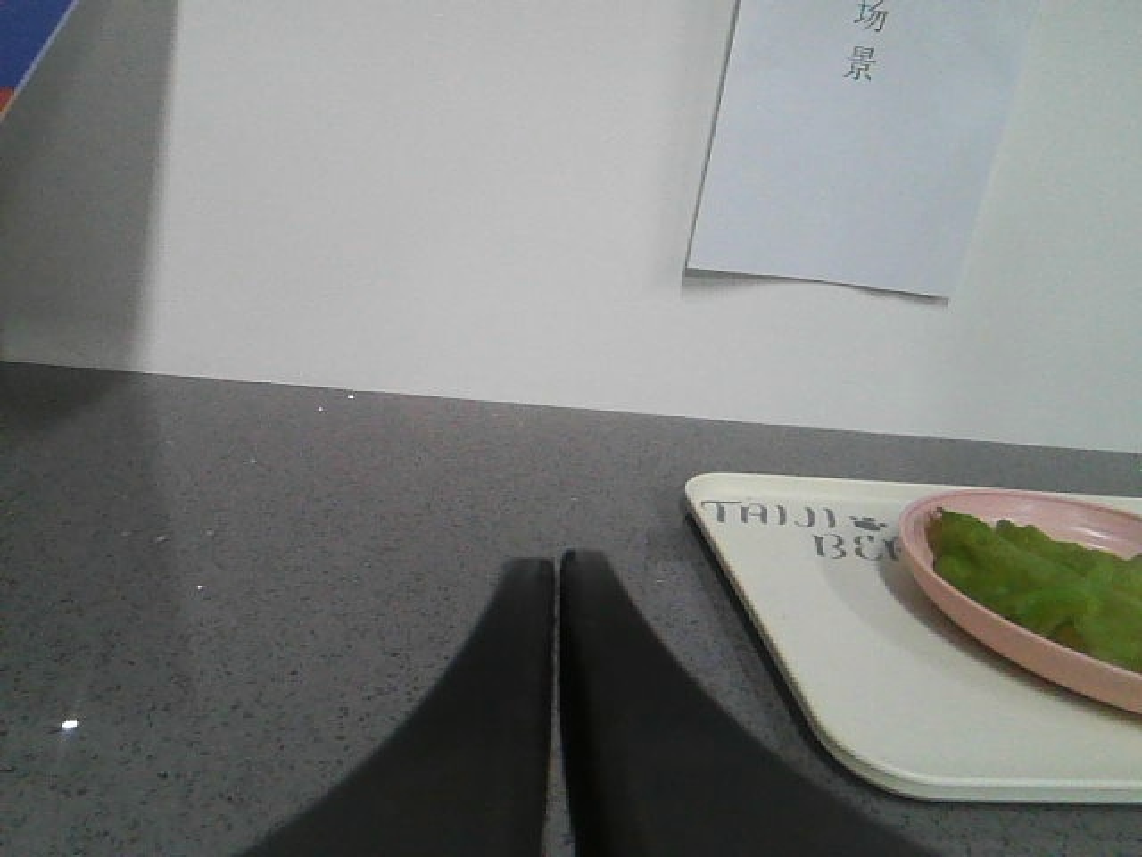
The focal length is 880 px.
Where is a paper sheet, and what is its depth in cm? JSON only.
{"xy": [859, 134], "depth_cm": 64.2}
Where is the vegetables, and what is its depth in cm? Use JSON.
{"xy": [1044, 581], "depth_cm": 41.0}
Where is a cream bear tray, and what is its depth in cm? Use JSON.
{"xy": [839, 625], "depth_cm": 40.2}
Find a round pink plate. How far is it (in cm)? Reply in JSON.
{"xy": [1051, 645], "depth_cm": 35.0}
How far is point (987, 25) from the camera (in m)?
0.626
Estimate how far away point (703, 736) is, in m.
0.075
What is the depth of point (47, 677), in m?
0.315
